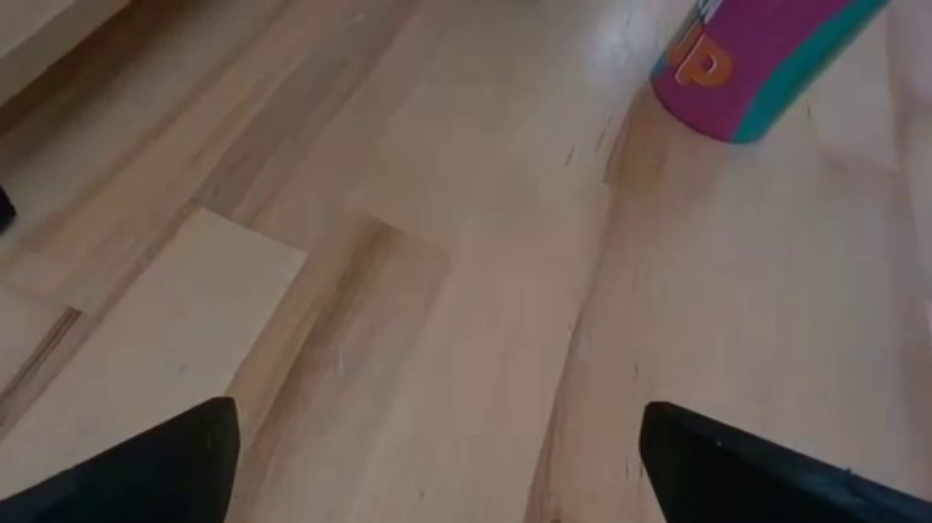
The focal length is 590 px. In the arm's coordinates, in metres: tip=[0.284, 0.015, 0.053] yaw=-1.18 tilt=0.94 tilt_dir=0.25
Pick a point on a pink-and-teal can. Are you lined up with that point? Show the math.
Pink-and-teal can: at (753, 47)
Going straight down, the gripper lands at: (393, 521)
Error right in the image ≈ 0.136 m
Error up in the image ≈ 0.179 m
Image right, in the arm's axes = (cos(yaw), sin(yaw)) = (cos(-1.18), sin(-1.18)) = (0.381, -0.925)
Image up, in the arm's axes = (-sin(yaw), cos(yaw)) = (0.925, 0.381)
Move = error right * image right + error up * image up = 0.136 * (0.381, -0.925) + 0.179 * (0.925, 0.381) = (0.217, -0.058) m
New position = tip + move = (0.284, 0.015) + (0.217, -0.058) = (0.501, -0.043) m
Distance to move = sqrt(0.217^2 + (-0.058)^2) = 0.225 m
Lined up (within 0.02 m)? 0.225 >= 0.02, so no
